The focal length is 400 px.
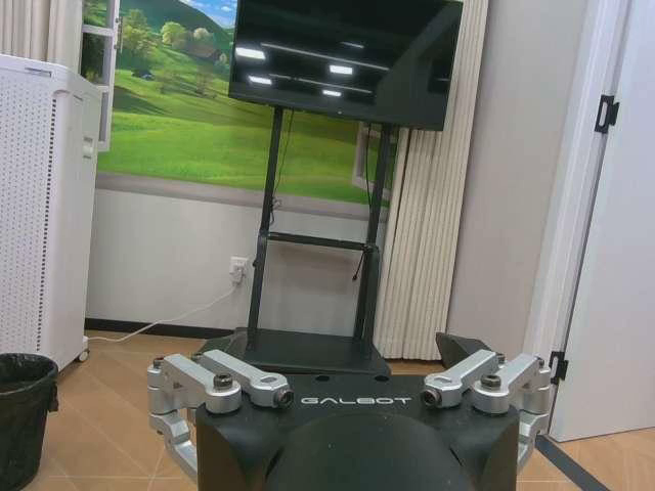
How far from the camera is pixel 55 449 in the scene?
1072mm

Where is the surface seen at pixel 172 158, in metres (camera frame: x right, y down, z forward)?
(-0.712, -0.433, 1.886)

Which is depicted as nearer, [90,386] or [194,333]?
[90,386]

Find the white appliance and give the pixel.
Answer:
[46, 205]

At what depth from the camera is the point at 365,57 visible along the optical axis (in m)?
1.719

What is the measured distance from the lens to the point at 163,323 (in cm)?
198.1

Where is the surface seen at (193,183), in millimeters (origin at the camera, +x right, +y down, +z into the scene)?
(-619, -316, 1917)

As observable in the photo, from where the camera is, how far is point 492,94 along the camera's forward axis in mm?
1860

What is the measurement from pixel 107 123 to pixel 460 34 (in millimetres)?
1696

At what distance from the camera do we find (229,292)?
2017 millimetres

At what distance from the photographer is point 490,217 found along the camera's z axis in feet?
5.929

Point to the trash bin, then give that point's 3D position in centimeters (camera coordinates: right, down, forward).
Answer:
(23, 414), at (-65.2, 36.0, 86.1)

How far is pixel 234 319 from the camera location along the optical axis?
6.689ft

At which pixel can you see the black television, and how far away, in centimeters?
(342,56), 170.5 centimeters

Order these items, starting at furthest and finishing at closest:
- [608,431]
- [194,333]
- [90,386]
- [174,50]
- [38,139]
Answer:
[194,333] → [174,50] → [608,431] → [90,386] → [38,139]

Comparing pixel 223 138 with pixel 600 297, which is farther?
pixel 223 138

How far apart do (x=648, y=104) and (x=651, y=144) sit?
0.463 ft

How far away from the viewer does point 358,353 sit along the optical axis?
6.122 ft

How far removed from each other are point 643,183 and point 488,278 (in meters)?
0.660

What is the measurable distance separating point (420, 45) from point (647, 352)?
5.181 ft
